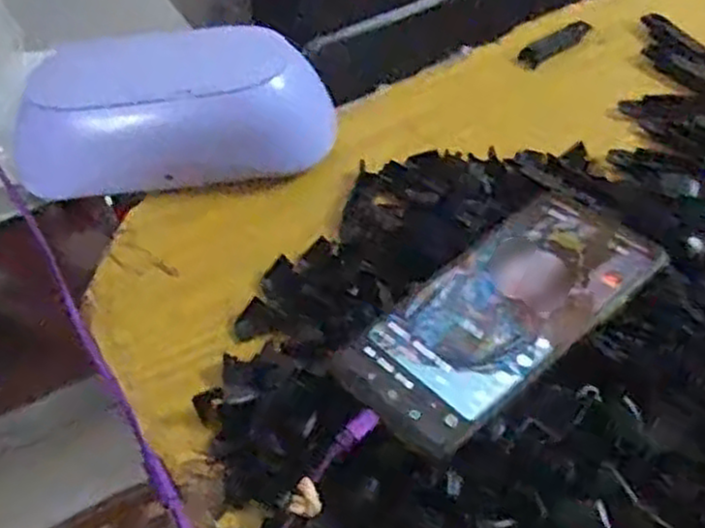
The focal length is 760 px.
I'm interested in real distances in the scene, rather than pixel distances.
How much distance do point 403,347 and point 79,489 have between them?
1.400ft

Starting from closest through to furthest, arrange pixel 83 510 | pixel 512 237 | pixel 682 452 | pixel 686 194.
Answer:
1. pixel 682 452
2. pixel 512 237
3. pixel 686 194
4. pixel 83 510

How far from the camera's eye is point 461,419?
0.338 metres

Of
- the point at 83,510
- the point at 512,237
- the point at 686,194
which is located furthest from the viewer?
the point at 83,510

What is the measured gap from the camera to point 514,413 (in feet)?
1.116

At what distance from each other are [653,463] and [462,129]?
267mm

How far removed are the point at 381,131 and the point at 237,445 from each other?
0.803 feet

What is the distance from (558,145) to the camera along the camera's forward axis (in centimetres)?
50.6

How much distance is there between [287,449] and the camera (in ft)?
1.181

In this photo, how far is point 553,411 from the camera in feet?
1.116

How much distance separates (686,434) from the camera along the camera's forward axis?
332mm

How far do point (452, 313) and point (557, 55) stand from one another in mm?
284

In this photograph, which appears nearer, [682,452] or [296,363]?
[682,452]

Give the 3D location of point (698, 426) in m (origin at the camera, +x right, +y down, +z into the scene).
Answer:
(0.148, 0.070, 0.334)

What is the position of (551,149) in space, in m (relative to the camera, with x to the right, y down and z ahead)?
(0.130, -0.075, 0.505)

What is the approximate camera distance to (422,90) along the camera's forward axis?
0.546 metres

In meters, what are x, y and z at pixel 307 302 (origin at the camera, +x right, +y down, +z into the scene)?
(-0.025, 0.021, 0.419)

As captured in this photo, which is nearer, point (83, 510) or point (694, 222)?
point (694, 222)

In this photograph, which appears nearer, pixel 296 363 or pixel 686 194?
pixel 296 363

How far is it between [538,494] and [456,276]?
0.391 ft

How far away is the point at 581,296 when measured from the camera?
0.376m

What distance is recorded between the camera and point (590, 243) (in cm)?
39.8

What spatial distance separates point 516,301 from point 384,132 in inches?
7.33
